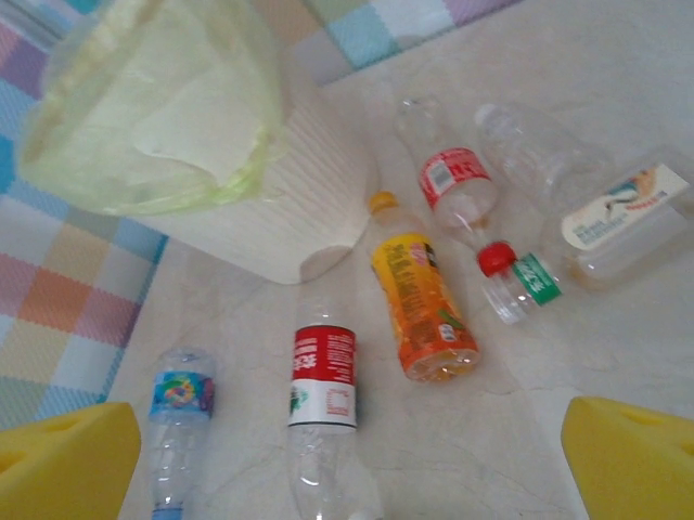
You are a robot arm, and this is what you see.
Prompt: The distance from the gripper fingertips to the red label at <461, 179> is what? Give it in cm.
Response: About 32.6 centimeters.

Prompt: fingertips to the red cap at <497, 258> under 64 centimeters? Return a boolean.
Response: True

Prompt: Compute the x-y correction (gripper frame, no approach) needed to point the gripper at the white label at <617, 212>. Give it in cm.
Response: 18.6 centimeters to the right; 2.5 centimeters down.

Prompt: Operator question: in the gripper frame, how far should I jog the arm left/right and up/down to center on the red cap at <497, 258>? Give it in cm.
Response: 12.4 centimeters to the right; 7.9 centimeters down.

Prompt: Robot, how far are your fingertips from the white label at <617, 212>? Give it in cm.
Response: About 27.9 centimeters.

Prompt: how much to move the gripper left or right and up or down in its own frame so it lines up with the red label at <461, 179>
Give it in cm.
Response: 10.4 centimeters to the right; 3.0 centimeters down.

